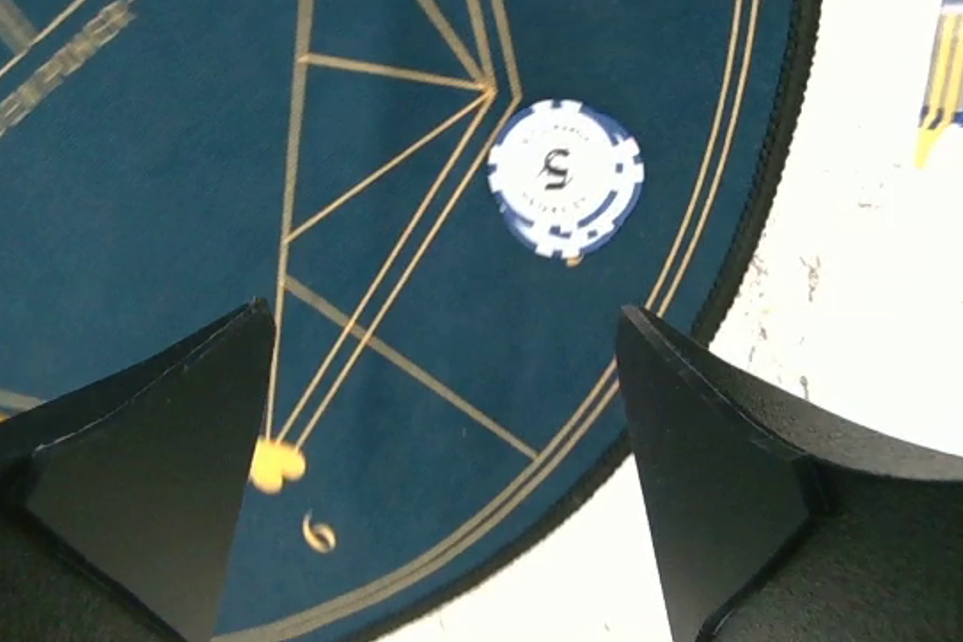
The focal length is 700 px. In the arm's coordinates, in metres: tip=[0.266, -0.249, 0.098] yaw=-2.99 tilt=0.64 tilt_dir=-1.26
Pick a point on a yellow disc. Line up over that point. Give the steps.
Yellow disc: pixel (277, 461)
Where the gripper would land: (482, 234)
Offset right in the picture ≈ -0.078 m
Offset up in the picture ≈ -0.090 m
Picture right, in the arm's axes = (cos(yaw), sin(yaw)) = (cos(-2.99), sin(-2.99)) = (-0.989, -0.151)
Picture up, in the arm's axes = (-sin(yaw), cos(yaw)) = (0.151, -0.989)
Move = offset right × picture right + offset up × picture up = -0.078 × (-0.989, -0.151) + (-0.090) × (0.151, -0.989) = (0.064, 0.101) m
Target = tip + move = (0.266, -0.249) + (0.064, 0.101) = (0.330, -0.148) m
Distance to move = √(0.064² + 0.101²) = 0.120 m
Already lined up (within 0.02 m)? 0.120 ≥ 0.02, so no
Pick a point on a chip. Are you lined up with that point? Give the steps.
Chip: pixel (564, 164)
Where the gripper would land: (482, 234)
Offset right in the picture ≈ 0.026 m
Offset up in the picture ≈ 0.024 m
Picture right, in the arm's axes = (cos(yaw), sin(yaw)) = (cos(-2.99), sin(-2.99)) = (-0.989, -0.151)
Picture up, in the arm's axes = (-sin(yaw), cos(yaw)) = (0.151, -0.989)
Move = offset right × picture right + offset up × picture up = 0.026 × (-0.989, -0.151) + 0.024 × (0.151, -0.989) = (-0.022, -0.028) m
Target = tip + move = (0.266, -0.249) + (-0.022, -0.028) = (0.244, -0.277) m
Distance to move = √((-0.022)² + (-0.028)²) = 0.036 m
Lined up (within 0.02 m)? 0.036 ≥ 0.02, so no
